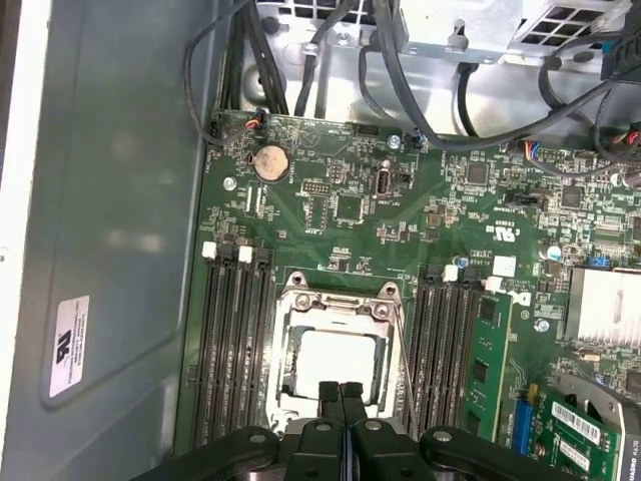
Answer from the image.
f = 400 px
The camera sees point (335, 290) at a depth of 0.237 meters.
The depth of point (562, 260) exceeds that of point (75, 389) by 0.102 meters.
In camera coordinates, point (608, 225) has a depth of 0.236 meters.
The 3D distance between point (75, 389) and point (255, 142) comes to 0.157 meters.
